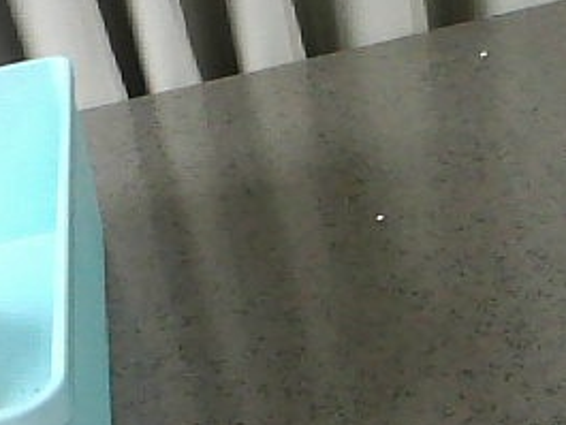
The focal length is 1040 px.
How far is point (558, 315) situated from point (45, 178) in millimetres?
296

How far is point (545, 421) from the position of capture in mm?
387

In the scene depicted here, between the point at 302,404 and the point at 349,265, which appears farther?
the point at 349,265

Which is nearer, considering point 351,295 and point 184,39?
point 351,295

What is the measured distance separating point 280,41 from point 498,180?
0.265 metres

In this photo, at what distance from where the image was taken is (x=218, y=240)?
556 millimetres

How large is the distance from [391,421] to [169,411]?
0.311 feet

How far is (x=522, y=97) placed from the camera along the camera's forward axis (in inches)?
25.33

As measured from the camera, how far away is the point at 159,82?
78.1 centimetres

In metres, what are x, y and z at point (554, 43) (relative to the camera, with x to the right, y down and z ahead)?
(0.181, -0.112, 0.707)

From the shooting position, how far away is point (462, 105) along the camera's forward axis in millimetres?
650

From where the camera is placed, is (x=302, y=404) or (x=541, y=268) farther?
(x=541, y=268)

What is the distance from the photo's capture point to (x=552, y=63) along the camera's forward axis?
0.680 meters

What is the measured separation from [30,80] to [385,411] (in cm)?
27.8

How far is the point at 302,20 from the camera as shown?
0.783m

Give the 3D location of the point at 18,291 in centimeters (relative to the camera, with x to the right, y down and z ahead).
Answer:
(-13.9, 4.2, 54.7)

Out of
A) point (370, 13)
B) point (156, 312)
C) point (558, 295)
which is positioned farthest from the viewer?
point (370, 13)

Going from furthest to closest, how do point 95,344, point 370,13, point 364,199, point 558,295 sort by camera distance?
point 370,13
point 364,199
point 558,295
point 95,344

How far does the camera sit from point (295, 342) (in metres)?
0.460

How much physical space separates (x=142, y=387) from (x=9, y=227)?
0.186 meters

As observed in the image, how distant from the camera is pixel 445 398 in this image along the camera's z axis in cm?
40.8

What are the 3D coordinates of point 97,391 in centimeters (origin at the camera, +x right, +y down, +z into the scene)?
(-6.9, 6.6, 38.4)

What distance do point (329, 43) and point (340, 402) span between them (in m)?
0.429
